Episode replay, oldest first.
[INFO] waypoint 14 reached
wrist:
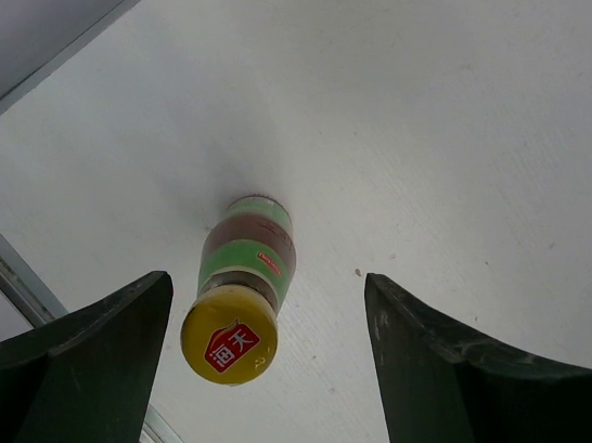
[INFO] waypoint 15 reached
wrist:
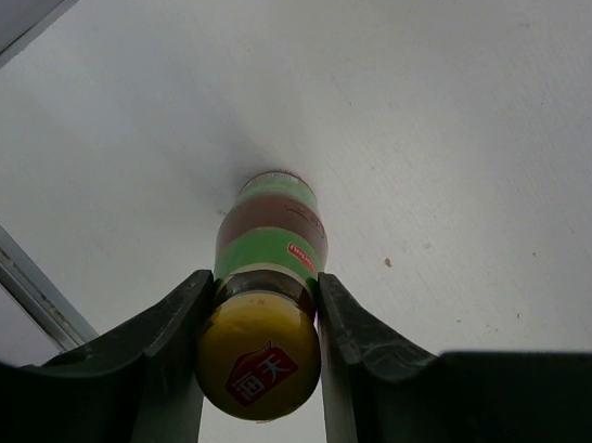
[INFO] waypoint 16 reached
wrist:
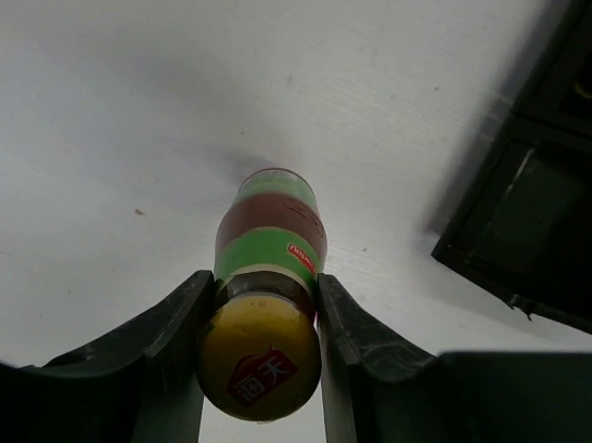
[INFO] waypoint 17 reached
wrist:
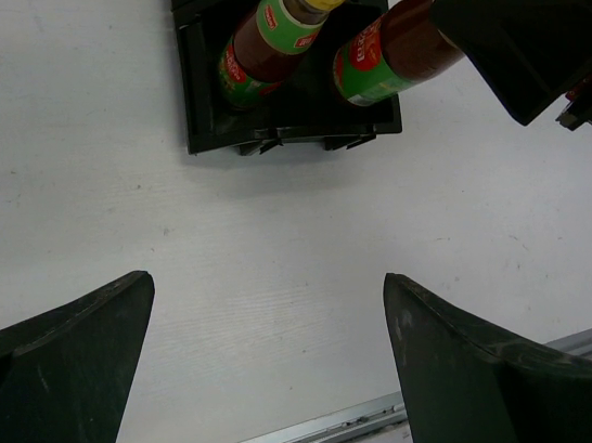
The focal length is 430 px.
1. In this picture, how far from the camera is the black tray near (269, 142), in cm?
33.9
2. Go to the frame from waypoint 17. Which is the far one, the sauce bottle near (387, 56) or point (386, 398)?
point (386, 398)
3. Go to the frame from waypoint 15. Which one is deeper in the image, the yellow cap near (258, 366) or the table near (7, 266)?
table
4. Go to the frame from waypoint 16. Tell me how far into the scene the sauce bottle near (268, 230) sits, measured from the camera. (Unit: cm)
16.5
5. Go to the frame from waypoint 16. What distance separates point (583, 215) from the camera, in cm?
37.5
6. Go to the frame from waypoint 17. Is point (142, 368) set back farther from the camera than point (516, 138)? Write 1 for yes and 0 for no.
0
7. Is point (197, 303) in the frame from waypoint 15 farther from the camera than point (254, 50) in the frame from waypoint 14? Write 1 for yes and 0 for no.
0
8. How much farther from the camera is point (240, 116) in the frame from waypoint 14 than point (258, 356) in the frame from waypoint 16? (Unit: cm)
19.9
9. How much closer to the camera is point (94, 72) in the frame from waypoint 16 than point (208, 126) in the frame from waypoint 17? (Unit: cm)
4.6
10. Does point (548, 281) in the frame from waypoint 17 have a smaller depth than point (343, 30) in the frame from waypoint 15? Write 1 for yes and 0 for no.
0
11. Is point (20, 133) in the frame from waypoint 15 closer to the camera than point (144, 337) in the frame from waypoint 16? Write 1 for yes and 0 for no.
0
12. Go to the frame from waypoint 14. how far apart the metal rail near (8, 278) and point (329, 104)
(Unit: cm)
28.3
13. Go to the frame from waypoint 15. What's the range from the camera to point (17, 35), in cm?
26.3
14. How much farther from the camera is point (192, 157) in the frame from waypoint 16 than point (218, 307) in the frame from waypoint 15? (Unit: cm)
21.0
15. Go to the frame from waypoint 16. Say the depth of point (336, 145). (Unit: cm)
33.5
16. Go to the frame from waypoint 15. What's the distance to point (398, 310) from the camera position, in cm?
30.9
